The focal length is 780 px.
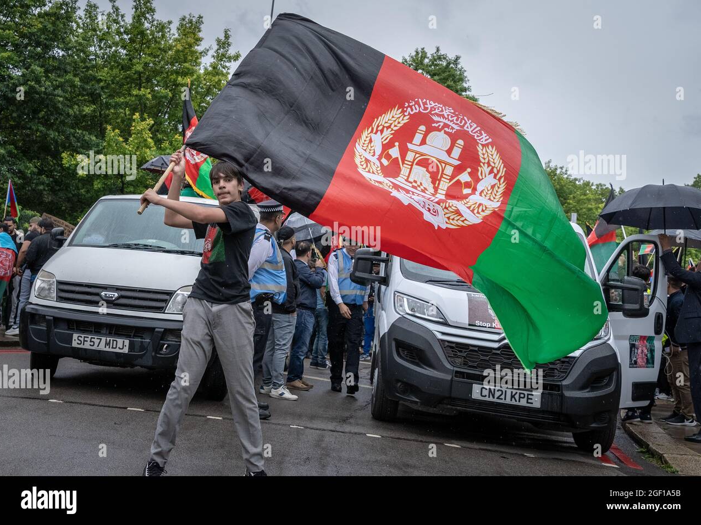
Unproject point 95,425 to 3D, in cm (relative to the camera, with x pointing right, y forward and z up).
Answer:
(-212, 644, -136)

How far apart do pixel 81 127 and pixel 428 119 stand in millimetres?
32419

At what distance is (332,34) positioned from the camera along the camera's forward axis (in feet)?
19.1

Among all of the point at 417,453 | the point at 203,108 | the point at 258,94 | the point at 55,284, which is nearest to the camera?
the point at 258,94

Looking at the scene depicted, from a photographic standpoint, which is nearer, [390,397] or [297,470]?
[297,470]

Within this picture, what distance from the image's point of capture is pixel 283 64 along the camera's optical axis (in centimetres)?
540

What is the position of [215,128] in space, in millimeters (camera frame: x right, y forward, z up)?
(-827, 4762, 822)

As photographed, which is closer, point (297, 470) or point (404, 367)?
point (297, 470)

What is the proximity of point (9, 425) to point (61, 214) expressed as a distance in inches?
1200

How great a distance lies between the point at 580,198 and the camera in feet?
220

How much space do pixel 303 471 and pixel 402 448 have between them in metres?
1.52

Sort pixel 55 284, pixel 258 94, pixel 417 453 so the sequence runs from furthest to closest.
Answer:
pixel 55 284 > pixel 417 453 > pixel 258 94

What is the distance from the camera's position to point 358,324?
33.4 feet

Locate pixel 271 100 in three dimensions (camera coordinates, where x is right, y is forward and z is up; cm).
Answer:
(-53, 522, 109)

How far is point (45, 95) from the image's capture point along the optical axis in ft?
103

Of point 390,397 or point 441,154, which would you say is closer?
point 441,154

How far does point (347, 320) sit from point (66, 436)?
4.79 metres

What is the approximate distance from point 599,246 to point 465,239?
936 centimetres

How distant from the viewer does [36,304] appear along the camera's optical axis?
314 inches

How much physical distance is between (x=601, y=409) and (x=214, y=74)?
99.2 feet

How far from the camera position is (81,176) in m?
32.4

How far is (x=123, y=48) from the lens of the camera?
35004 millimetres

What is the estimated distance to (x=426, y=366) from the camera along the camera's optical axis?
728 centimetres
